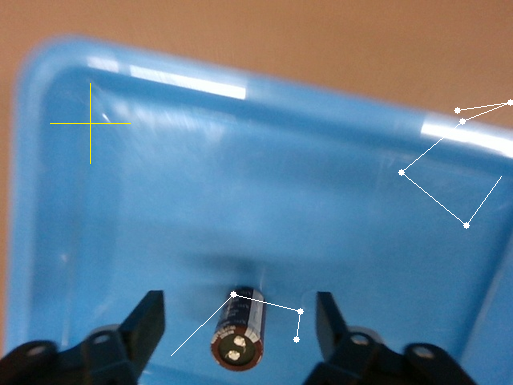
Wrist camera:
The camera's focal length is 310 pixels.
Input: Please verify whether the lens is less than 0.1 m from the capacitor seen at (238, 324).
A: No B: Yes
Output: A
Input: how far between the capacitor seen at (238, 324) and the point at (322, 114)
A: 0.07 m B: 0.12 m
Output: B
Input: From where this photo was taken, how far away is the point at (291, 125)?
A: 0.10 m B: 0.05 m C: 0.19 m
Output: C
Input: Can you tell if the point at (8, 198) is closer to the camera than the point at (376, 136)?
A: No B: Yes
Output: A
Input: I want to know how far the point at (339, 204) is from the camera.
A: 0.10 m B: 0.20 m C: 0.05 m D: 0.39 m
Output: B
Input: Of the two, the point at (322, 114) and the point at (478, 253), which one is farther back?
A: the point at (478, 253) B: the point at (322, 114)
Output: A
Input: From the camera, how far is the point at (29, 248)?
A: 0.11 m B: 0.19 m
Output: B
